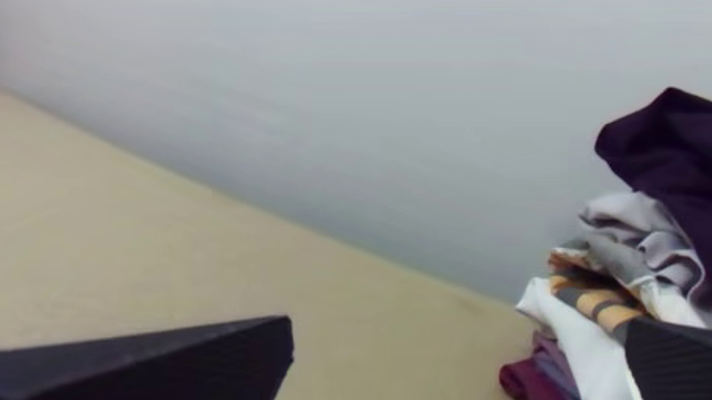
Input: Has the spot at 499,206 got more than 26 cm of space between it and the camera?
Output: Yes
